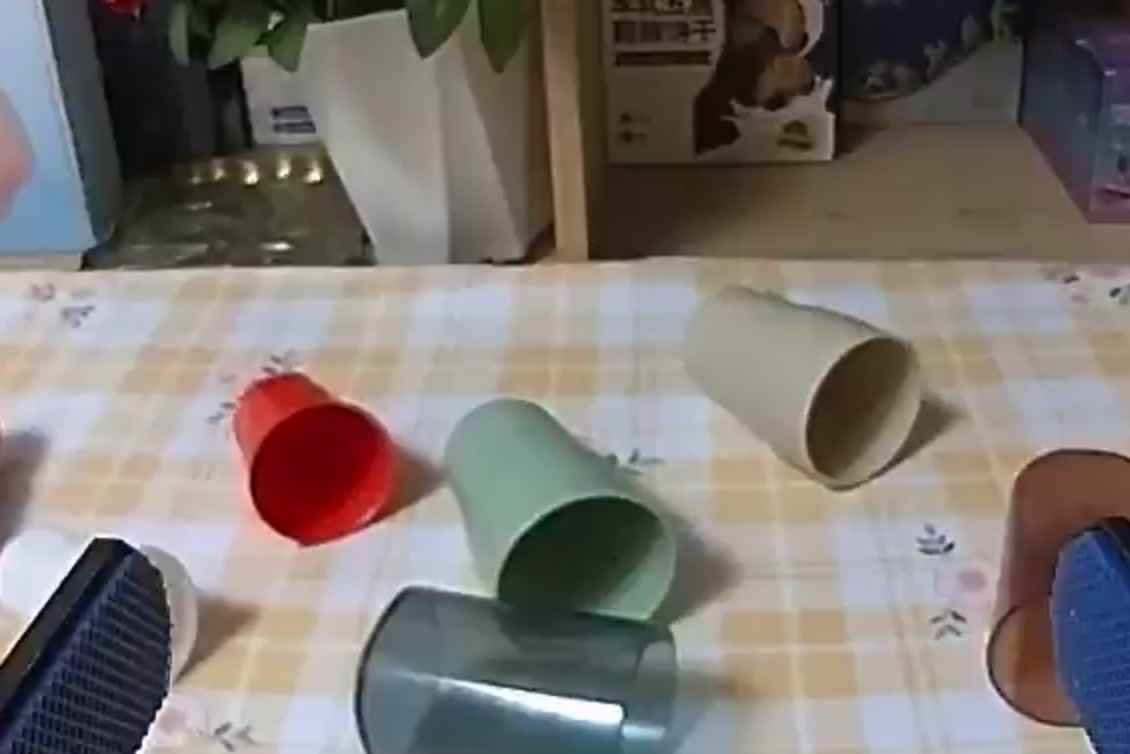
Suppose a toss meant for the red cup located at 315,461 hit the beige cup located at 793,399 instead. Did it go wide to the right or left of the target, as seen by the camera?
right

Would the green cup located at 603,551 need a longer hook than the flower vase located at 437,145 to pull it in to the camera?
no

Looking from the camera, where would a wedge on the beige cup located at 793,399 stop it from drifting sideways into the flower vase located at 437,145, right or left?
left

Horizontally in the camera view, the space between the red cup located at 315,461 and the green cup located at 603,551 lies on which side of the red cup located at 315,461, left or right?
right

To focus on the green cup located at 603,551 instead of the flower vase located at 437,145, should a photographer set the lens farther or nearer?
nearer

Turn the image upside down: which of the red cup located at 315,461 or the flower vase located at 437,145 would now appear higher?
the red cup

